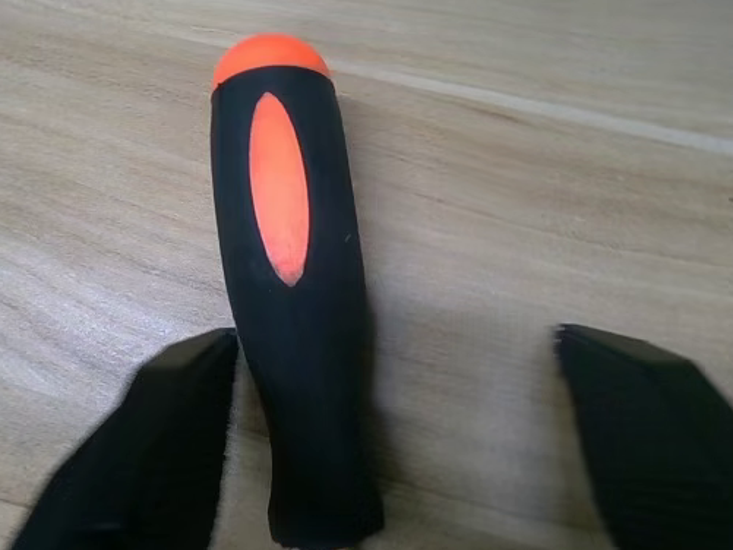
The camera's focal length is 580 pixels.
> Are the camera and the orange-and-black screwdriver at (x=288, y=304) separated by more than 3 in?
yes
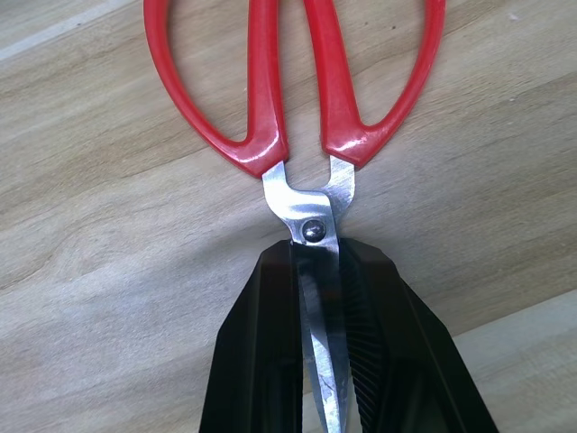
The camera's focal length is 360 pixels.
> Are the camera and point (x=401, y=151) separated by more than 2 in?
yes
